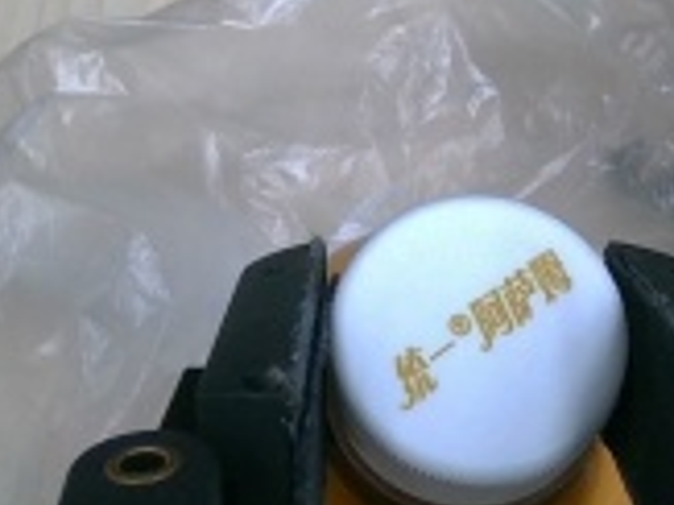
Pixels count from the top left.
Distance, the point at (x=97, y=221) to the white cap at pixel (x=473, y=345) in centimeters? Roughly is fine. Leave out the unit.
13
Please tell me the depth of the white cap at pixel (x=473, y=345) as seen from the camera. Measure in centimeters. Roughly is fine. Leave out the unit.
9
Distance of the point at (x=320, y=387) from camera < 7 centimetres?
no
